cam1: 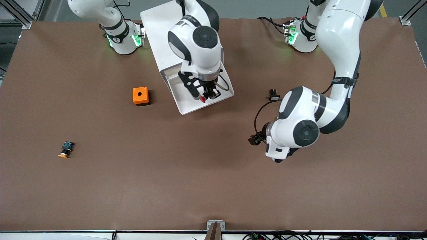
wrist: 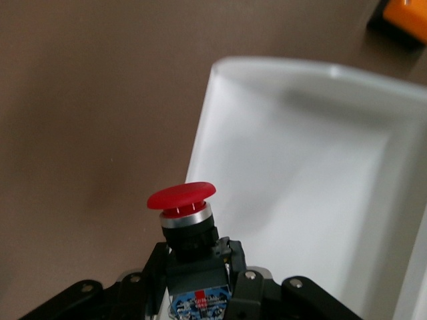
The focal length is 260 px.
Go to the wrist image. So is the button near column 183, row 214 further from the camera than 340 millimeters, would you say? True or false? False
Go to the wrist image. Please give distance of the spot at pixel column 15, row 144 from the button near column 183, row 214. 345 millimeters
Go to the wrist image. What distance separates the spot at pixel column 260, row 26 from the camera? 349 millimeters
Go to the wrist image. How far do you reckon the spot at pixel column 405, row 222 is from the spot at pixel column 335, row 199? 66 millimeters
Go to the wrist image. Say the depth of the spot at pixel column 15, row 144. 355 millimeters
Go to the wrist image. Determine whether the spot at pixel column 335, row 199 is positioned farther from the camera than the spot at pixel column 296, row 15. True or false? False
